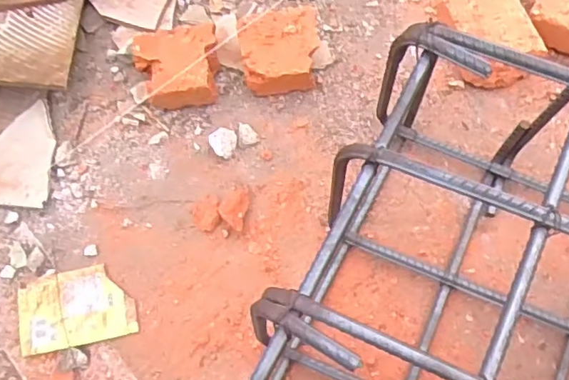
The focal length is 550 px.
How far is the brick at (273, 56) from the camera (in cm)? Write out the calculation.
Opposite edges: (278, 10), (278, 94)
Real size ≈ 9.2 cm
Apparent size = 94 − 10 = 84 px
Distance from the camera = focal length × real size / apparent size = 550 × 9.2 / 84 = 60.2 cm
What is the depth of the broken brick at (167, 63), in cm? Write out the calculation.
Opposite edges: (134, 65), (219, 65)
Real size ≈ 9.1 cm
Apparent size = 219 − 134 = 85 px
Distance from the camera = focal length × real size / apparent size = 550 × 9.1 / 85 = 58.9 cm
